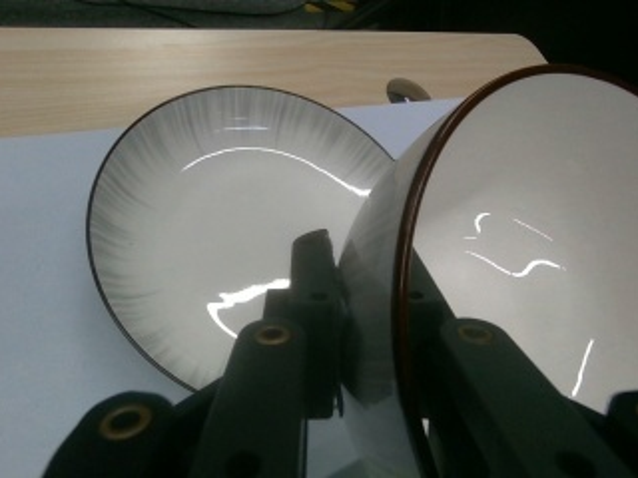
Operator: Would the bowl at (561, 259) be farther from the viewpoint than the plate at (214, 230)?
Robot: No
Operator: Is it the point at (186, 156) or the point at (553, 347) that's closer to the camera?
Robot: The point at (553, 347)
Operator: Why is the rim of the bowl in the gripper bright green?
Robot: The rim isn't green; it's brown.
Operator: what is distance of the point at (256, 146) to the camera
Measure in cm.
Robot: 25.8 centimetres
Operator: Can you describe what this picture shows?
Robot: A dark gripper holds a white bowl with a brown rim beside a round, shallow white and grey dish on a table.
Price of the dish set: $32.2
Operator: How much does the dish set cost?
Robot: $32.2
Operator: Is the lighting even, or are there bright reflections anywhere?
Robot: The scene is fairly dim, with bright glare streaks reflecting off the glossy surfaces.
